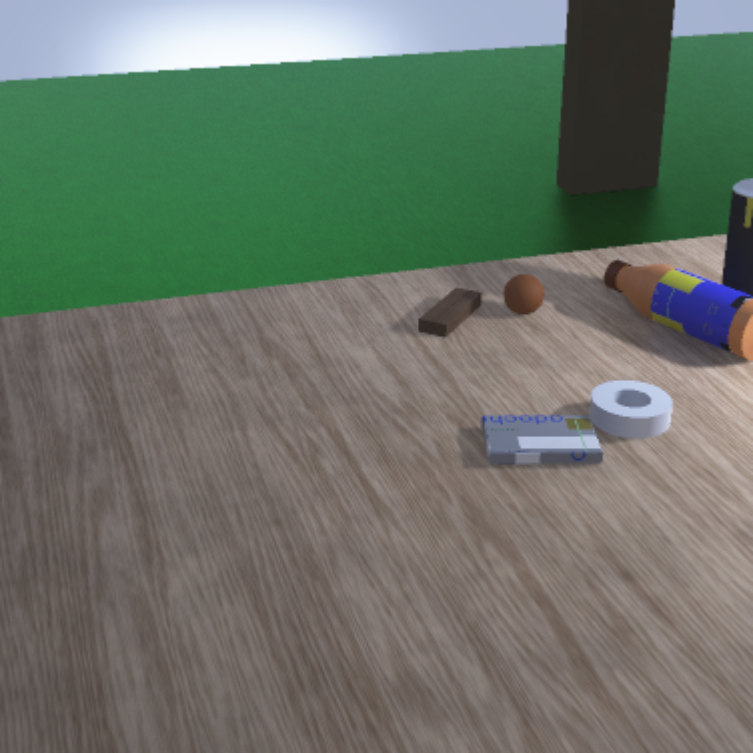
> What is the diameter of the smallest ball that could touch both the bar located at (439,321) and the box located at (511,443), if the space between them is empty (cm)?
17.3
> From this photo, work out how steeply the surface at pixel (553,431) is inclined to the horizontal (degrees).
0
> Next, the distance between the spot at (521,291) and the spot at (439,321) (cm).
8.9
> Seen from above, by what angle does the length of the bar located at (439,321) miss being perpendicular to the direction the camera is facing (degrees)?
63
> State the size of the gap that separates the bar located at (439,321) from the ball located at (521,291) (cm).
2.4
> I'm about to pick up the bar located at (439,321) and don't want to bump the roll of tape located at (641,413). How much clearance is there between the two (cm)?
18.0
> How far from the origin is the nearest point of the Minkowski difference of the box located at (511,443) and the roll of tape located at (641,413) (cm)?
0.6
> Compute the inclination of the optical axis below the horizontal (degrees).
27
